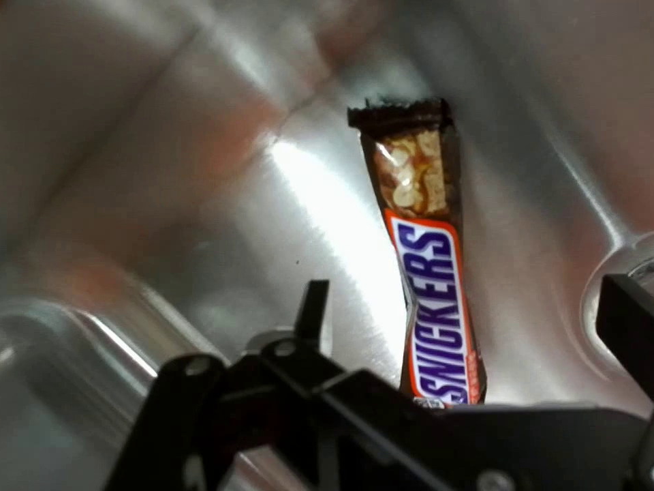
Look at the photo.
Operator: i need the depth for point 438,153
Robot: I'd say 158 millimetres.
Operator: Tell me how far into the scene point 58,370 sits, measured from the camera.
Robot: Roughly 204 millimetres.
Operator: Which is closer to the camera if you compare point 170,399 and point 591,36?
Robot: Pretty sure it's point 170,399.
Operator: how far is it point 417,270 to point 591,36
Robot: About 95 millimetres.
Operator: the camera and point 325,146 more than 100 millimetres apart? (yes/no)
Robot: yes
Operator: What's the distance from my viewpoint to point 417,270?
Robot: Around 172 millimetres.
